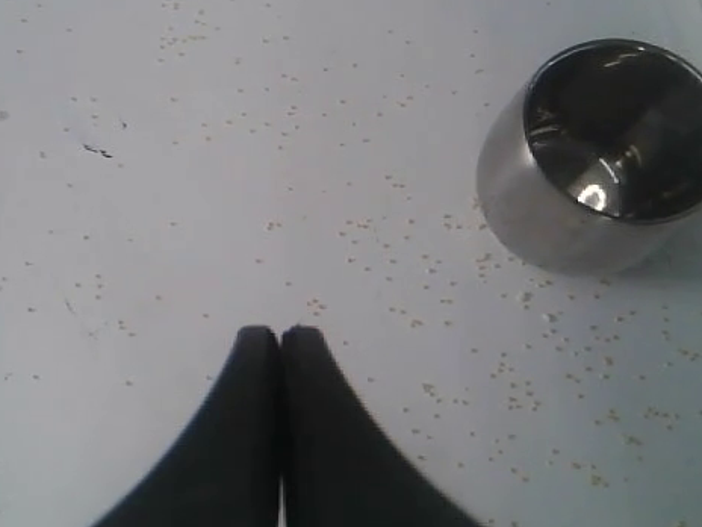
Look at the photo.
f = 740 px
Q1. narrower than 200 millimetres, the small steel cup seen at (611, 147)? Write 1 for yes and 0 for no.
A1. 1

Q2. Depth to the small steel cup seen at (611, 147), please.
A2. It's about 30.5 centimetres away.

